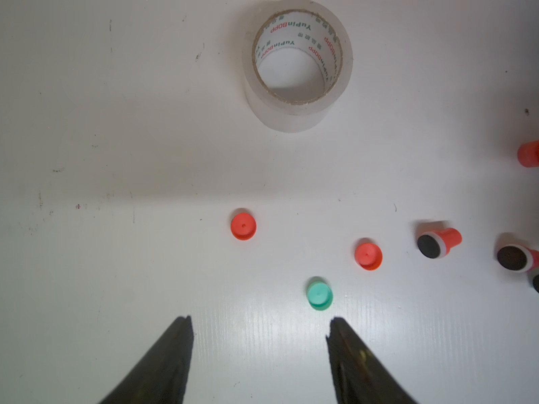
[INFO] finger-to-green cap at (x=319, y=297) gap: 16 centimeters
